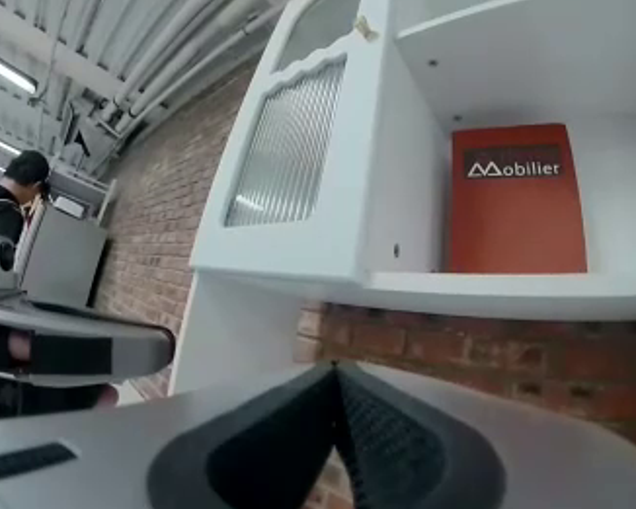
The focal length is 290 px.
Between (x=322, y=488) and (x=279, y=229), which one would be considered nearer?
(x=279, y=229)

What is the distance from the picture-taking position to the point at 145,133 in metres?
2.637

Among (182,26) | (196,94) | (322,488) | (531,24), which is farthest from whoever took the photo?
(196,94)

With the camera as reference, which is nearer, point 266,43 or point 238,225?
point 238,225

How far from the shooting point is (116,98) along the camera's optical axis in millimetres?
2207

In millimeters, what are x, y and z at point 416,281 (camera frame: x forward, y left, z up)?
(226, -77, -23)

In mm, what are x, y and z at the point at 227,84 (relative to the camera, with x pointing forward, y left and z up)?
(1555, 558, 998)

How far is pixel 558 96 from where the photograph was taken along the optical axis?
31.9 cm

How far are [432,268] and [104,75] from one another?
3546 millimetres

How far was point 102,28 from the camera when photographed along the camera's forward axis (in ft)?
5.909

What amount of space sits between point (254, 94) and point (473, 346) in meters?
0.573

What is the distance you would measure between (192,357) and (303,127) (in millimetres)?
371

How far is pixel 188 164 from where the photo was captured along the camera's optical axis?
58.82 inches

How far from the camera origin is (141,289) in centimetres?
140.6

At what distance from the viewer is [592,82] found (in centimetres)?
27.3

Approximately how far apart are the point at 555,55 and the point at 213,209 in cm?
52.9

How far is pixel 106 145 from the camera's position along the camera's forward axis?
9.538 ft

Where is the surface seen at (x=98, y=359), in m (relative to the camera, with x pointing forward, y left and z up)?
(0.114, 0.096, -0.049)

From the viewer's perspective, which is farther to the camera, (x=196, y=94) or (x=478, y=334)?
(x=196, y=94)

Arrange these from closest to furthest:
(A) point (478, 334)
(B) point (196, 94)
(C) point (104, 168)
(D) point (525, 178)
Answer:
(D) point (525, 178), (A) point (478, 334), (B) point (196, 94), (C) point (104, 168)

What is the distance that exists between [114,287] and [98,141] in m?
2.224

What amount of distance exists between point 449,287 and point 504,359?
31.6 centimetres

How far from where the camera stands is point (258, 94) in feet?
1.524
